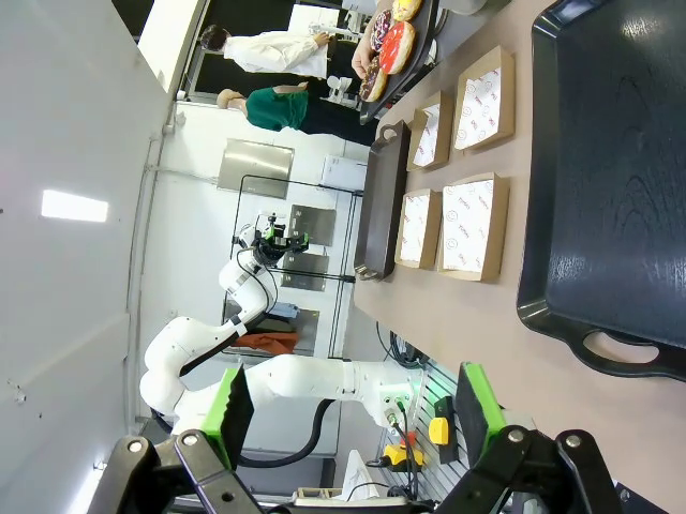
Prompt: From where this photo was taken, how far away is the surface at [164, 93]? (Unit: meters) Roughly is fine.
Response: The depth is 3.77 meters.

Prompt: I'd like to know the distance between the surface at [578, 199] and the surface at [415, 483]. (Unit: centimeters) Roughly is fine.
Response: Estimated: 80 centimeters.

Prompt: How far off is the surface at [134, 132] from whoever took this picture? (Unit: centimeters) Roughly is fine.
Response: Approximately 320 centimeters.

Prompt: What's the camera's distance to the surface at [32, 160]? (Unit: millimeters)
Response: I'd say 1679 millimeters.

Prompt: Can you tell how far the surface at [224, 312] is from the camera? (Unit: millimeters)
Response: 4089 millimeters.

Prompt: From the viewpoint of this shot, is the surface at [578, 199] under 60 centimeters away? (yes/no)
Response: yes

